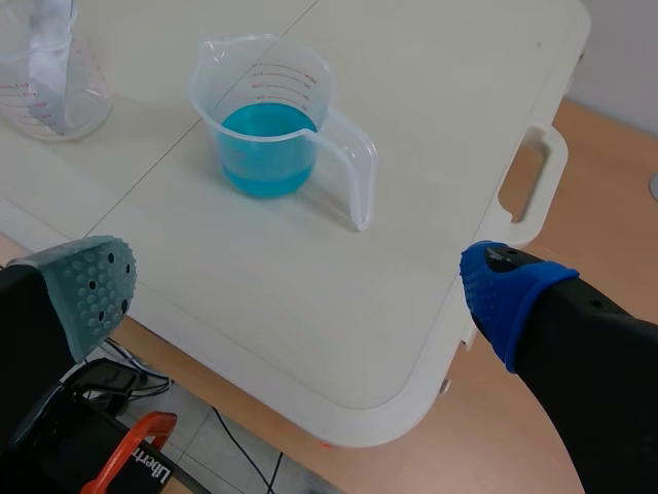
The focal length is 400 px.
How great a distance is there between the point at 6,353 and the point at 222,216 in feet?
0.776

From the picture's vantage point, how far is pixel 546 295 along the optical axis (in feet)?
0.274

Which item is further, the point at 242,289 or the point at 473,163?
the point at 473,163

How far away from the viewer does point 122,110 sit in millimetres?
346

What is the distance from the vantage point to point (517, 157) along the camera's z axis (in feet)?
1.184

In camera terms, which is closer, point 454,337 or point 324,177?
point 454,337

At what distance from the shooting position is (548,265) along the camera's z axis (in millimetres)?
88

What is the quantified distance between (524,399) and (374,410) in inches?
12.13

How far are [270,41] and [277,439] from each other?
38.5cm

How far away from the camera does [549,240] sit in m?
0.600

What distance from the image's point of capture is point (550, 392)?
0.082 m

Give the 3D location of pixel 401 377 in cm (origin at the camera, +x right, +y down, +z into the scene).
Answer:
(4.3, 8.6, 26.1)

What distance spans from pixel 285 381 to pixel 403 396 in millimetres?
76

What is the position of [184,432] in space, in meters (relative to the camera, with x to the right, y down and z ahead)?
(-0.357, 0.445, 0.942)

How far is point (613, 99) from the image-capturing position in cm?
66.5

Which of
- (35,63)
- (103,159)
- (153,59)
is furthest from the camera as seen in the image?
(153,59)

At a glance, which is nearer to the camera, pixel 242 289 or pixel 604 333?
pixel 604 333

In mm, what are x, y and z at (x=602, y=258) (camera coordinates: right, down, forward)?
(396, 21, 589)

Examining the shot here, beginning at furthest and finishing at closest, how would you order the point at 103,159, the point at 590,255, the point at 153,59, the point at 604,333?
the point at 590,255
the point at 153,59
the point at 103,159
the point at 604,333

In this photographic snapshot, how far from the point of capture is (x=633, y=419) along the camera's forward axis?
0.206 feet

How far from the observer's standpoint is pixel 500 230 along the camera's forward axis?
0.315 metres

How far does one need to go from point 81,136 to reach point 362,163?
0.793ft

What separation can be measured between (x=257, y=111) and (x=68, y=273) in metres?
0.253
